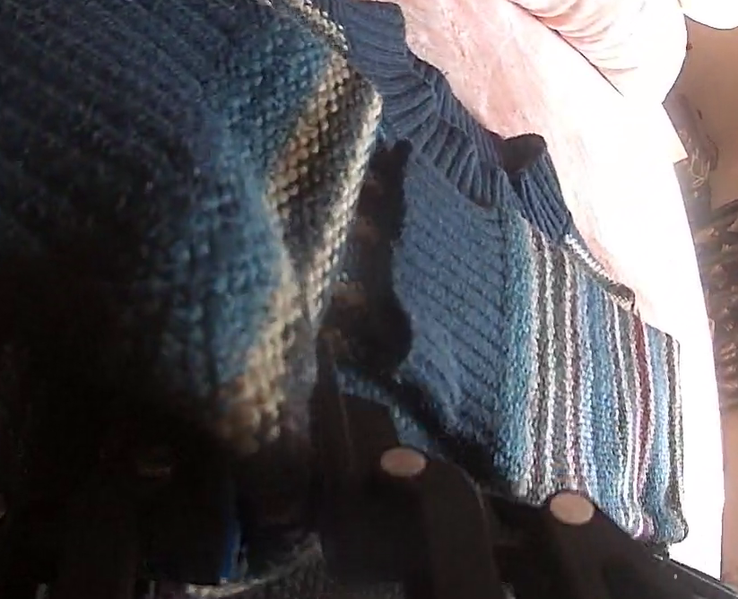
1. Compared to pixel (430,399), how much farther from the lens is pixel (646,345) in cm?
Approx. 19.6 centimetres.
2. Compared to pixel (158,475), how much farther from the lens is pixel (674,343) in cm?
Approx. 33.4 centimetres.
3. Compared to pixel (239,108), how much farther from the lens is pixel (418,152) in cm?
Approx. 8.0 centimetres.
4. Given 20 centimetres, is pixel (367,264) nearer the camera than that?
Yep.
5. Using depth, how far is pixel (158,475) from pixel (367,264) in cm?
Approx. 9.6 centimetres.
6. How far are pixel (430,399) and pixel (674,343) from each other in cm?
Approx. 34.5 centimetres.
